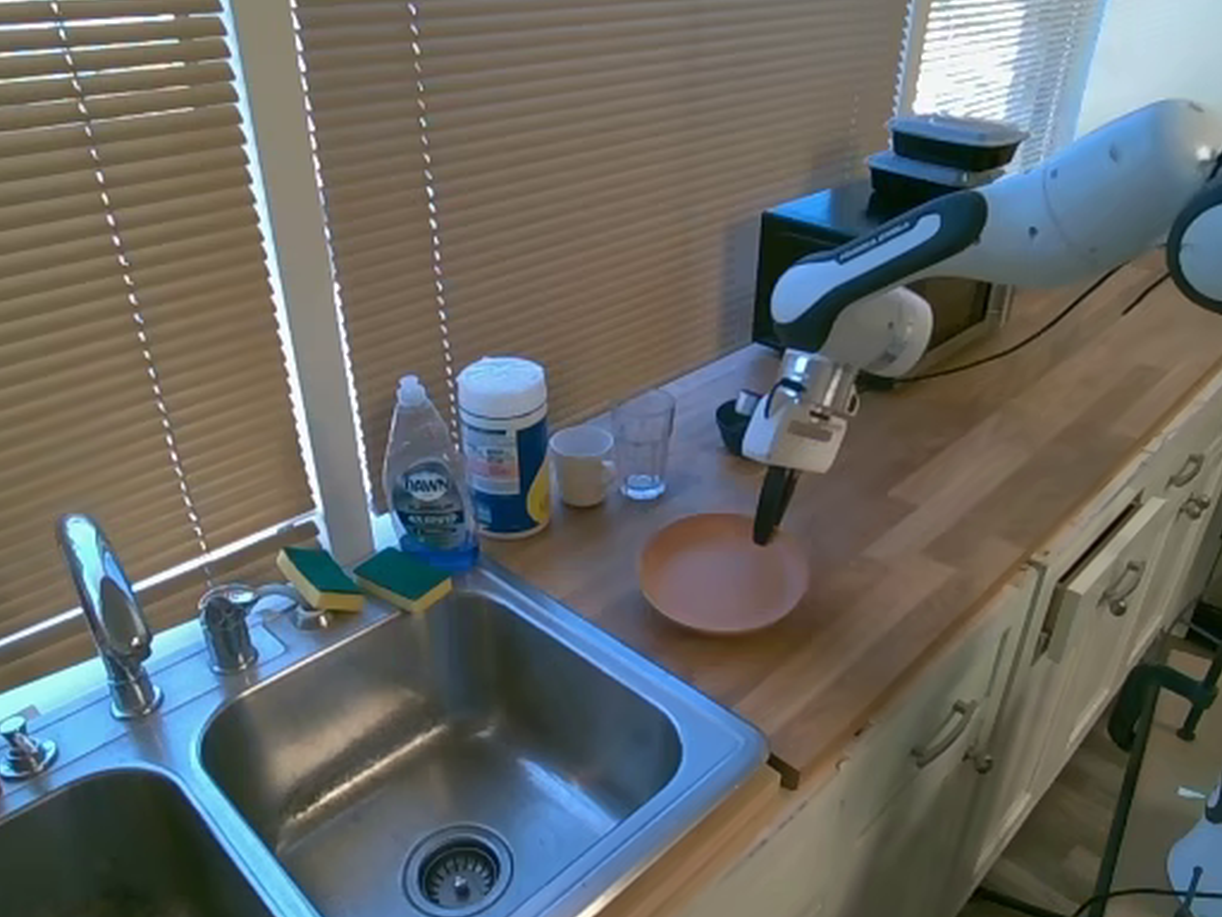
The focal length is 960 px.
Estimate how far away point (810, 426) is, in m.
1.114
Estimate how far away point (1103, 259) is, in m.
0.790
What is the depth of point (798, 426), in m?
1.087
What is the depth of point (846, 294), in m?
0.916
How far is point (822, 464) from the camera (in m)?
1.171
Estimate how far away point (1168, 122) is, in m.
0.708
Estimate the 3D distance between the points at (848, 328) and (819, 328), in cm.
3.2
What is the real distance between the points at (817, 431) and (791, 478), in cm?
6.5
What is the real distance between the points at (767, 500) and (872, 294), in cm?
30.1
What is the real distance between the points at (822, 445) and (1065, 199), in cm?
43.6
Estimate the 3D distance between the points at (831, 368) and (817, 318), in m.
0.140
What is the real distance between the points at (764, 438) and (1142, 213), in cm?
41.4
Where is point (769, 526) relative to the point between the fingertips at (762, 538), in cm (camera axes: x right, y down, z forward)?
0.5, -1.5, -1.6
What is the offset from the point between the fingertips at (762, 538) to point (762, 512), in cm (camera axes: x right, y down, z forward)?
-0.2, -3.2, -1.2
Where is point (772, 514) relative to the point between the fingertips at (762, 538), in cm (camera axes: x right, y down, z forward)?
0.8, -2.9, -2.0
